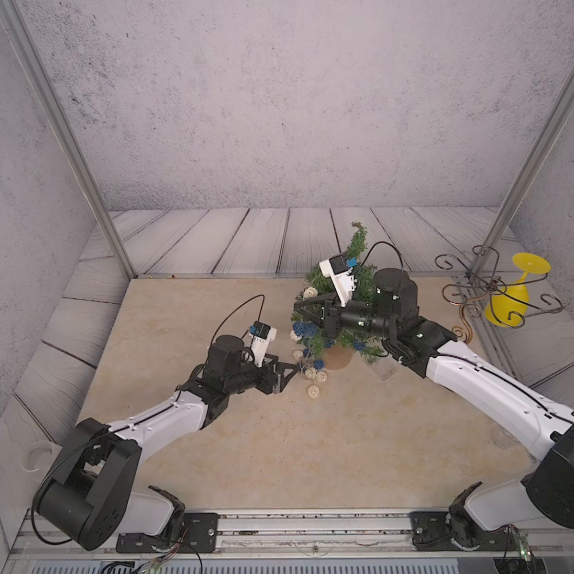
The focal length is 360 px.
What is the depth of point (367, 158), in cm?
96.6
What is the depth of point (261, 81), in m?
0.83
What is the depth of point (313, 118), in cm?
89.2
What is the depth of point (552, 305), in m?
0.72
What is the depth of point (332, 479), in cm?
81.5
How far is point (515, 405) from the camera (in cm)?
46.4
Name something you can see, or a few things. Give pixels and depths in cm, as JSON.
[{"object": "small green christmas tree", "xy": [337, 353], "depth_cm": 97.4}, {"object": "black metal glass rack", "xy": [480, 274], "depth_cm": 124.2}]
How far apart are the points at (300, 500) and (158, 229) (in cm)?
85.8
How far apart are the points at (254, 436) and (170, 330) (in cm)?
42.4
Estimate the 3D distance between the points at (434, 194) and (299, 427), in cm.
75.9
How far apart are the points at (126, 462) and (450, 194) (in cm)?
104.8
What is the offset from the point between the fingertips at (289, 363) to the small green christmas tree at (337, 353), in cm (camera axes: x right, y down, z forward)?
13.4, -0.6, 12.2
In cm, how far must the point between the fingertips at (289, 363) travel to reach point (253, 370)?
12.0
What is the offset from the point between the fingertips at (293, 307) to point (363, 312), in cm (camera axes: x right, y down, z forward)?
12.0, 0.7, -7.4
